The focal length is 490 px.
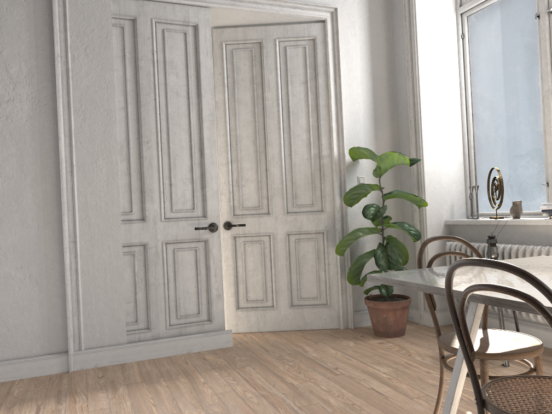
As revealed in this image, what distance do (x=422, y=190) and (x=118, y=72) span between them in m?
2.75

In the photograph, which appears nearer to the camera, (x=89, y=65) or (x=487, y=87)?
(x=89, y=65)

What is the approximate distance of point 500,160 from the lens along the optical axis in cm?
419

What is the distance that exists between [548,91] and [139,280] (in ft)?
11.3

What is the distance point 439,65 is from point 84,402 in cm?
394

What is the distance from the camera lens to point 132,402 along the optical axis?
2.85 metres

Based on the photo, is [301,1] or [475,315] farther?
[301,1]

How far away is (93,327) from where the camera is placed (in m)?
3.61

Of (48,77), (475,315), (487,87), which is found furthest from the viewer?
(487,87)

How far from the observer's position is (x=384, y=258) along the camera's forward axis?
13.0 feet

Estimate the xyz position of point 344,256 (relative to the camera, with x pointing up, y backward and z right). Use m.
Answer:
(-0.45, -4.42, 0.63)

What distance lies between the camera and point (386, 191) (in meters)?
4.63

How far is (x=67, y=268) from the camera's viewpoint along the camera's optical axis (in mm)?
3528

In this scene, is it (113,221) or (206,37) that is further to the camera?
(206,37)

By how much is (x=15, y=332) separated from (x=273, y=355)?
1.86 m

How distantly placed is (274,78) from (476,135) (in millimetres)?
1915

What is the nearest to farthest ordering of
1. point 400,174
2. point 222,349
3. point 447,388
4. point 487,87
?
point 447,388 → point 222,349 → point 487,87 → point 400,174

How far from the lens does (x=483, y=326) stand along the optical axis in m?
2.43

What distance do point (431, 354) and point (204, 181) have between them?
7.21ft

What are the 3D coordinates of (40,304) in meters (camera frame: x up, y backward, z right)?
(-0.70, -3.48, -1.70)

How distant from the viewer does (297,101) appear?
176 inches

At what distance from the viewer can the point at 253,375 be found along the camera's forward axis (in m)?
3.24

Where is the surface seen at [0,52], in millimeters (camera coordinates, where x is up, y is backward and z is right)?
(1097, -3440, -1953)
